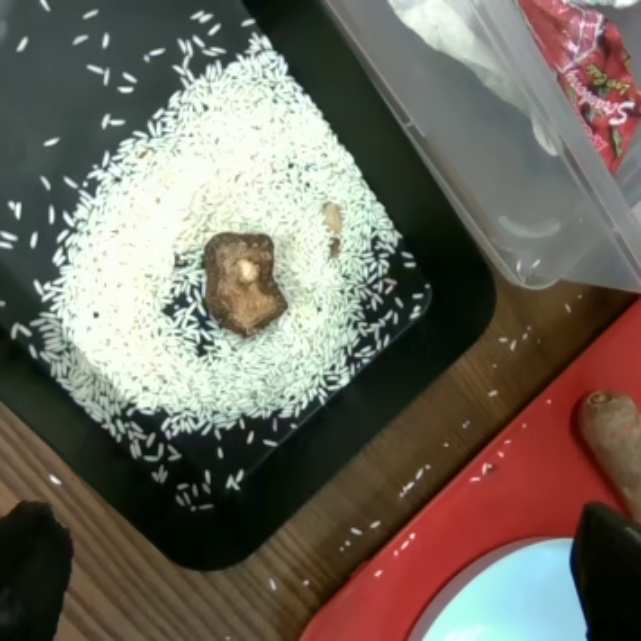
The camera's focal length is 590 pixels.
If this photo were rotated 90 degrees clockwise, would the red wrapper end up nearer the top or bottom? Bottom
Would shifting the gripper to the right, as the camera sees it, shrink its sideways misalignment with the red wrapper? Yes
